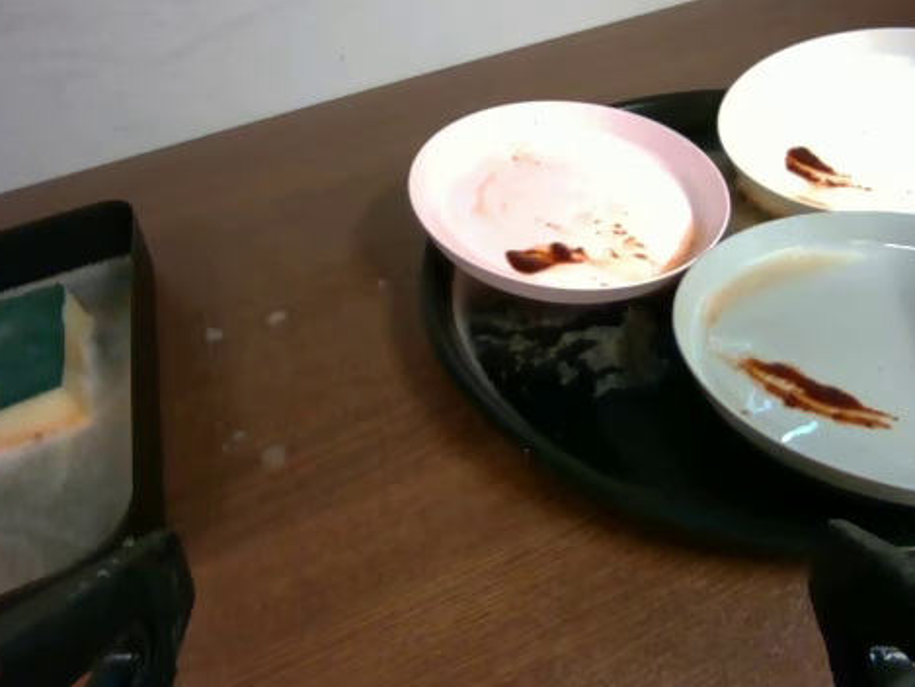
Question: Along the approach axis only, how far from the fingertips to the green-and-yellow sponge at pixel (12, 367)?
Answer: about 7.7 inches

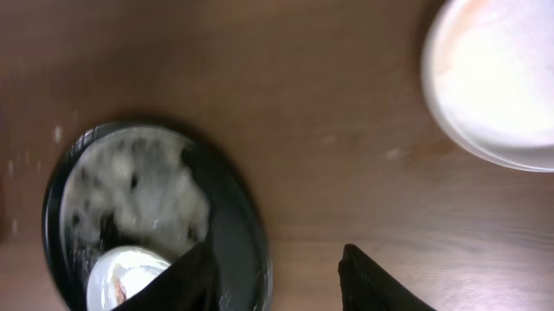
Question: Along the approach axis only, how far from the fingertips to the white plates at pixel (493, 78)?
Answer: about 7.6 inches

